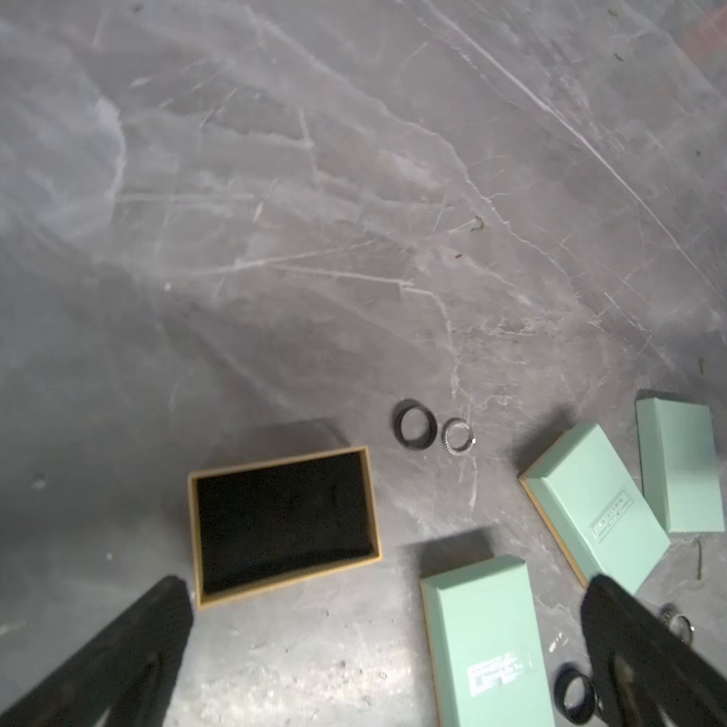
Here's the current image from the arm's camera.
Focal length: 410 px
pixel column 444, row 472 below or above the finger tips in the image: above
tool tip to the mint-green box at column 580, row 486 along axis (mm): 107
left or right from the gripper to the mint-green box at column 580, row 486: right
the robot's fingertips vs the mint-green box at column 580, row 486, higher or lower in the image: lower
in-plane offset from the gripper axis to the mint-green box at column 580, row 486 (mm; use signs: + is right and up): [101, -66]
